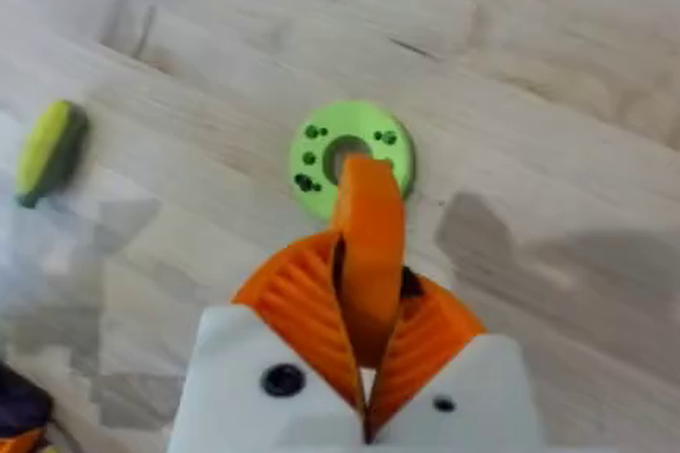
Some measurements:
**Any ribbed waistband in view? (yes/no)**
no

**Where in the image do you see a yellow-green vegetable, and how far from the camera (in cm)?**
(49,150), 46 cm

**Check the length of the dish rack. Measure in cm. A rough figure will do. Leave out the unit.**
not in the image

